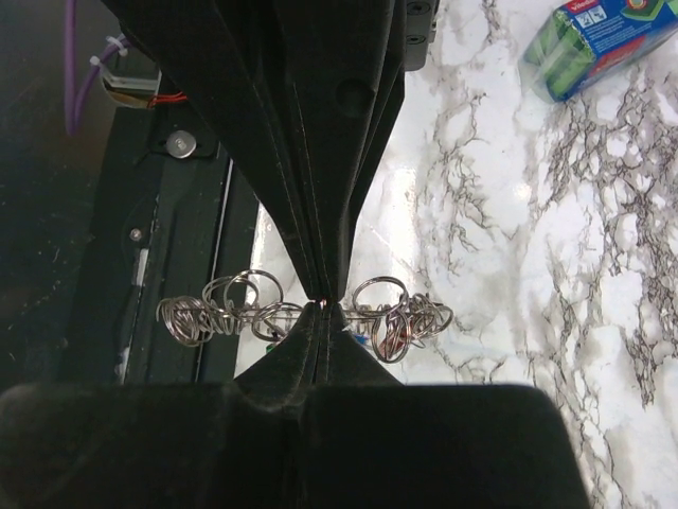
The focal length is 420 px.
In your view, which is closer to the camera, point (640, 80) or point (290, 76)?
point (290, 76)

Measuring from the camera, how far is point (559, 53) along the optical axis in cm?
38.9

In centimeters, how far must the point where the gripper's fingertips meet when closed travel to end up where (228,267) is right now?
27.5

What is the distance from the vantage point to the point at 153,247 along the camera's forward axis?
0.402 m

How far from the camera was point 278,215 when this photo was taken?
0.115 meters

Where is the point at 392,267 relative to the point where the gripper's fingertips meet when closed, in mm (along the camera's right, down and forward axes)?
(55, -9, 252)

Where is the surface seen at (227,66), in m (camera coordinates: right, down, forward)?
(-0.022, -0.037, 0.079)

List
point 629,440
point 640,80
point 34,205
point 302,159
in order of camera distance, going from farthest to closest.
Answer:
point 640,80, point 34,205, point 629,440, point 302,159

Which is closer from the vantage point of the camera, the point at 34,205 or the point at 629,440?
the point at 629,440

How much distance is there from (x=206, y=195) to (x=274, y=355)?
353mm

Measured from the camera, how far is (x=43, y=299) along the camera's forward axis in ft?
1.284

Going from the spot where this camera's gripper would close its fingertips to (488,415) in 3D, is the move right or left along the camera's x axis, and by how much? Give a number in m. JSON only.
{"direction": "right", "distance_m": 0.017}

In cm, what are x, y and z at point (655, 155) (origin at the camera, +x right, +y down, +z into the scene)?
(32.4, -10.5, 42.5)

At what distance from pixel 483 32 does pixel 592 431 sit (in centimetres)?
41.9

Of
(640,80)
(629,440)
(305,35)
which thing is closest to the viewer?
(305,35)

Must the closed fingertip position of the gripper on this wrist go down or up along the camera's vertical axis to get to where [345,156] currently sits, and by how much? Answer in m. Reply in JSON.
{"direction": "up", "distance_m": 0.043}

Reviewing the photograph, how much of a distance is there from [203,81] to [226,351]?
336 millimetres

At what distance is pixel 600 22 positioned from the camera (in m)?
0.373

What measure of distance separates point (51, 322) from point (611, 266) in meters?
0.539

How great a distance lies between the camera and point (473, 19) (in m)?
0.458

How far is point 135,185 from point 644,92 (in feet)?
1.776

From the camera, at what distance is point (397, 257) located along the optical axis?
0.403m

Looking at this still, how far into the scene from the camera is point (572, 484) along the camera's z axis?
29 mm

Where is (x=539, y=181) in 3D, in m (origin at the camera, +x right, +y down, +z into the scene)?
(0.200, -0.076, 0.419)

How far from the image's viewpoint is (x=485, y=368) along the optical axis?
382 millimetres

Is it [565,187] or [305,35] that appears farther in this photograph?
[565,187]

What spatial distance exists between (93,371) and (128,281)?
0.087 metres
